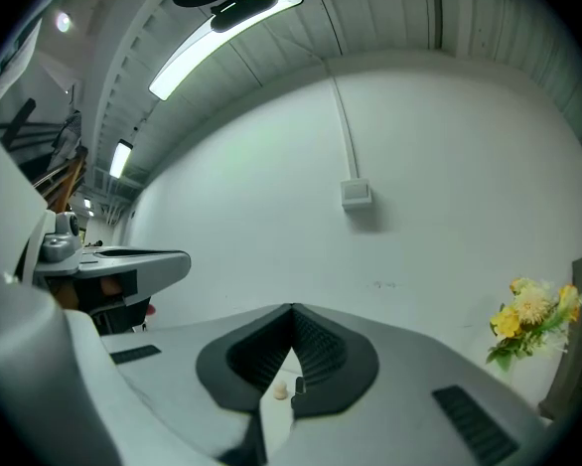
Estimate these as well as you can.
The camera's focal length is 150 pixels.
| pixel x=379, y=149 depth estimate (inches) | 16 |
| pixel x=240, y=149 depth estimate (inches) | 29 |
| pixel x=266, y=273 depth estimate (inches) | 20 |
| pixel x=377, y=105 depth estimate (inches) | 17 |
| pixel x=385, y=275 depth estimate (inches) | 14 |
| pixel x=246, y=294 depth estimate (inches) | 21 |
